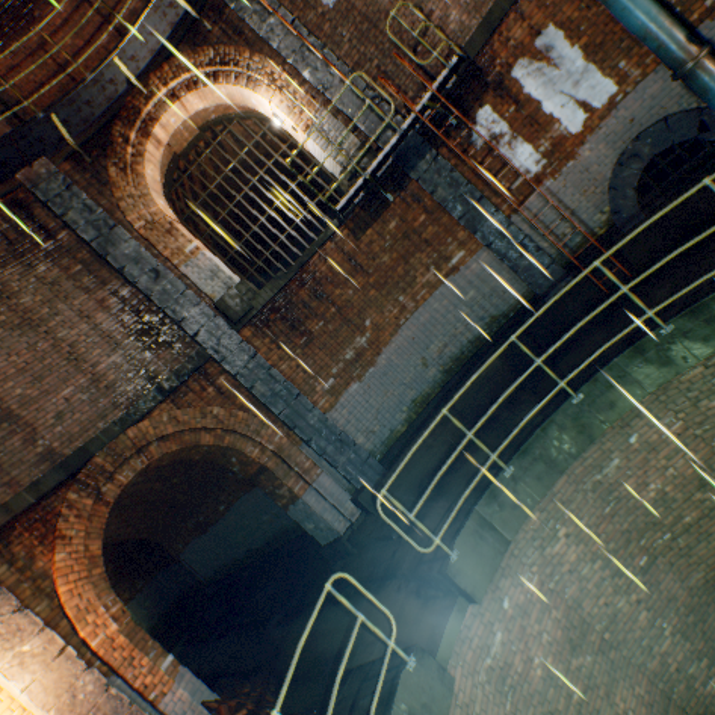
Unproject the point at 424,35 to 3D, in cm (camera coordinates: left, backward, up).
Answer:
(-122, -882, 595)

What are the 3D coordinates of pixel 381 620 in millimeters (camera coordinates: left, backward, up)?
(-343, -7032, -3772)

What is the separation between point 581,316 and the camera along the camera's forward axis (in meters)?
8.66

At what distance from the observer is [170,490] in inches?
526

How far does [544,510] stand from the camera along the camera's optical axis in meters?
7.28

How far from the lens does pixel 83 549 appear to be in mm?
7219

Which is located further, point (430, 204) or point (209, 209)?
point (209, 209)

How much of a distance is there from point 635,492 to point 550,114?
6.56 meters

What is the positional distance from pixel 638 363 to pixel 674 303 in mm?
922

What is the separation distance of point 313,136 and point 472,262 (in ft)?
13.9

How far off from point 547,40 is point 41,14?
9.93 metres

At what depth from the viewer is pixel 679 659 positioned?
735 centimetres

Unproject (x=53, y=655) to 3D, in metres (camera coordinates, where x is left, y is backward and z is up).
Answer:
(3.86, -6.18, -3.77)

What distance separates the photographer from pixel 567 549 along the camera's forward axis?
7272 mm

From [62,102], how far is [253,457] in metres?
7.53

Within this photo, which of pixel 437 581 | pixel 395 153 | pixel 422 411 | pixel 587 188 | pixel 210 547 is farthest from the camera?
pixel 210 547

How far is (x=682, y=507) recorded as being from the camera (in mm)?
7326

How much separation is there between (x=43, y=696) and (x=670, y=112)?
1215cm

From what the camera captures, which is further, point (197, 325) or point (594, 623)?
point (197, 325)

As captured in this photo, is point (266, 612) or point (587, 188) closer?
point (587, 188)

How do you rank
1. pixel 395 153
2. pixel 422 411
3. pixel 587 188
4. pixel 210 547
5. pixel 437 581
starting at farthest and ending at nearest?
pixel 210 547 > pixel 422 411 > pixel 395 153 > pixel 587 188 > pixel 437 581

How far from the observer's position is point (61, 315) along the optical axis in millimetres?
8941

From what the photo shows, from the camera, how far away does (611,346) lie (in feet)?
23.2
